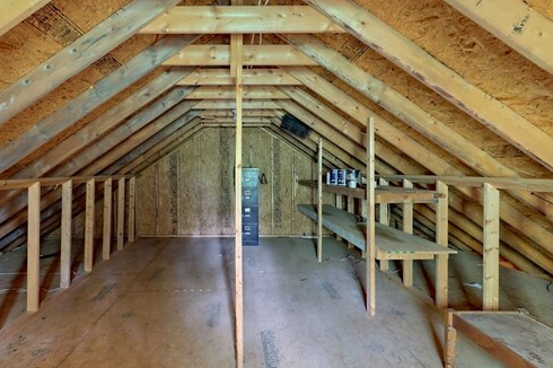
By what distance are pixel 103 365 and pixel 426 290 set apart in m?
3.14

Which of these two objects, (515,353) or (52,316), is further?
(52,316)

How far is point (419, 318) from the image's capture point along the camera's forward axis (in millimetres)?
2755

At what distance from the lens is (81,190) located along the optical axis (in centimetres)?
430

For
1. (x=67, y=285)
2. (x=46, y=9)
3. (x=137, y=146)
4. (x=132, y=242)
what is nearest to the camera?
(x=46, y=9)

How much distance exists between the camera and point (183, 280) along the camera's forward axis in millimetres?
3503

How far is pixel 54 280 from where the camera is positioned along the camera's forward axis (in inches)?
132

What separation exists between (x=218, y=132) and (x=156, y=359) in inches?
184

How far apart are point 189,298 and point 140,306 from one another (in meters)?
0.46

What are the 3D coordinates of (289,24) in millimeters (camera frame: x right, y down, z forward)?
(76, -1080, 2119)

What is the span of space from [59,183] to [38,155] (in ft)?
1.28

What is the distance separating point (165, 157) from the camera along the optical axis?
595 centimetres

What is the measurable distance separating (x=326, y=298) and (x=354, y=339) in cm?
75

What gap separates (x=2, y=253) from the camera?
4333 mm

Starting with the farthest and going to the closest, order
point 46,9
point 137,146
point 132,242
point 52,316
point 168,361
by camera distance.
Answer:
point 132,242
point 137,146
point 52,316
point 168,361
point 46,9

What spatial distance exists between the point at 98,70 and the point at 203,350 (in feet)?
7.11

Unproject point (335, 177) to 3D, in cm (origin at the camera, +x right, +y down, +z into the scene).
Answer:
(76, -8, 419)

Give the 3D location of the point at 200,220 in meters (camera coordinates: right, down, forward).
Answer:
(-1.57, 0.75, 6.08)

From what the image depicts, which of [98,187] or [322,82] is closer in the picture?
[322,82]

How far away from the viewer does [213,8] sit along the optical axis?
2033 millimetres

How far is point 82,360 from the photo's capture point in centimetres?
188

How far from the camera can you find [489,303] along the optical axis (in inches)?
103

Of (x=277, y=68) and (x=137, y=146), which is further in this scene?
(x=137, y=146)
